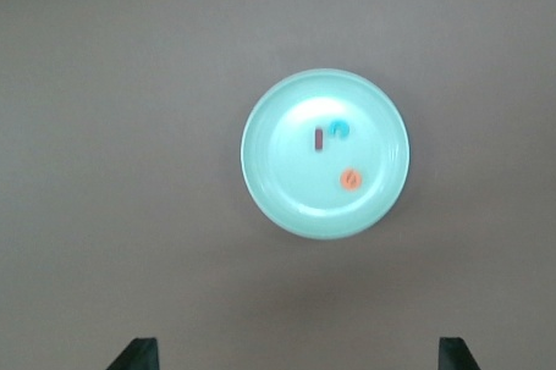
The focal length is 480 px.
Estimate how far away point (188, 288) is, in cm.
59.5
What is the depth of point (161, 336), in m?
0.601
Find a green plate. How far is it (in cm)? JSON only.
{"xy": [324, 138], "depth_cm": 57.1}
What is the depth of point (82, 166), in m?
0.579
